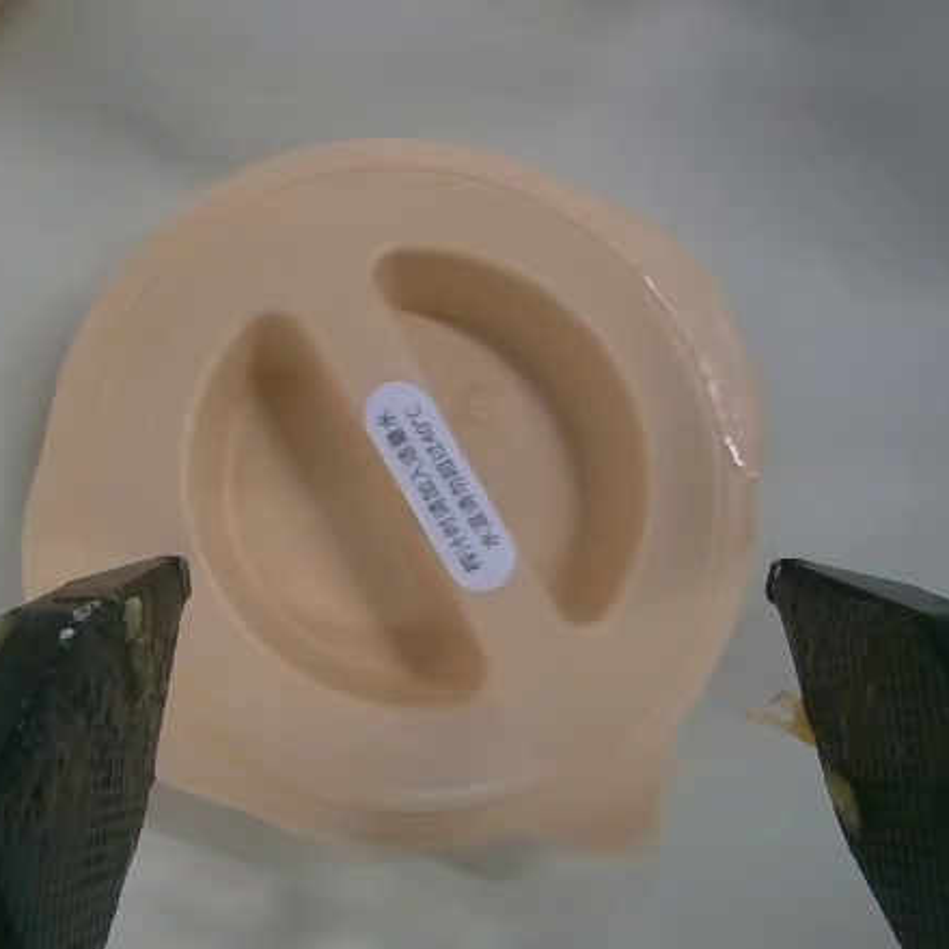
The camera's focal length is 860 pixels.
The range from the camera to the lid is 140 mm.
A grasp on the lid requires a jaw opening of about 120 mm.
